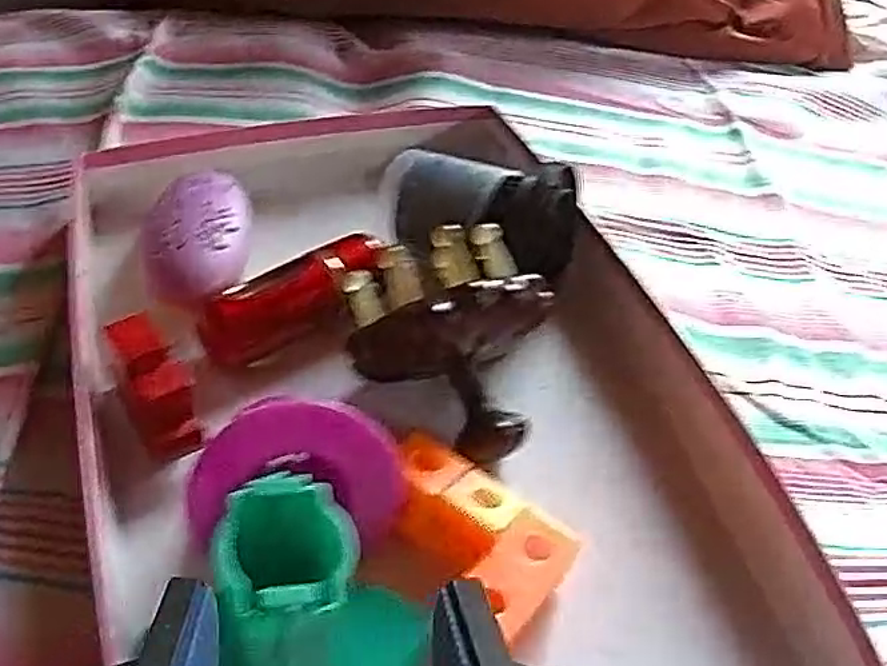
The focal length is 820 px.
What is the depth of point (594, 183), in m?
0.364
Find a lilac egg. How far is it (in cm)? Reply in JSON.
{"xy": [196, 235], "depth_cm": 27.4}
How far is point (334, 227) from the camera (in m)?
0.322
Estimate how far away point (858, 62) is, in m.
0.552
